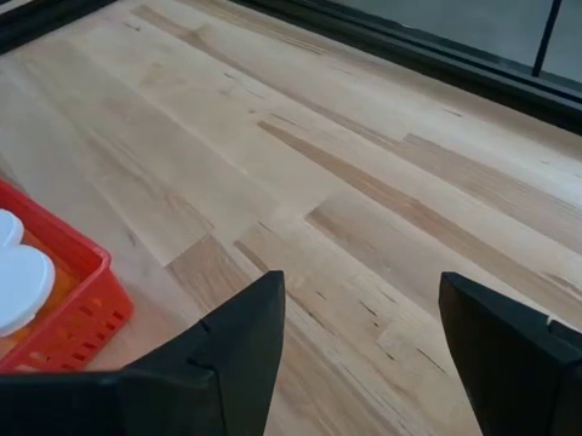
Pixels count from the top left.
left or right from the gripper to the white cap at [1, 291] = left
the basket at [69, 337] depth along approach from the fingertips (cm) = 7
the basket L/R of the gripper = left
camera depth of the white cap at [1, 291] (cm) = 19
